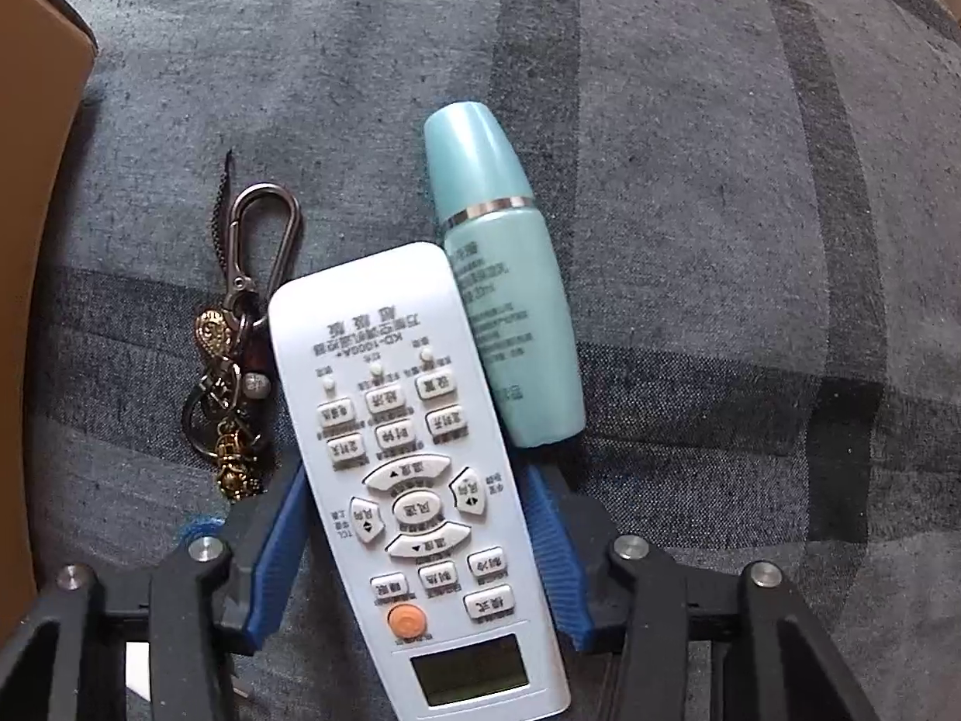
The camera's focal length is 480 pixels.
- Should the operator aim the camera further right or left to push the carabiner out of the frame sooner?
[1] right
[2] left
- 1
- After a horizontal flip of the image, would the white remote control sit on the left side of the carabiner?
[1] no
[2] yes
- 2
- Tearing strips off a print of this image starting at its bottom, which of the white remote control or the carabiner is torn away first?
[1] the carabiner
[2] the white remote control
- 2
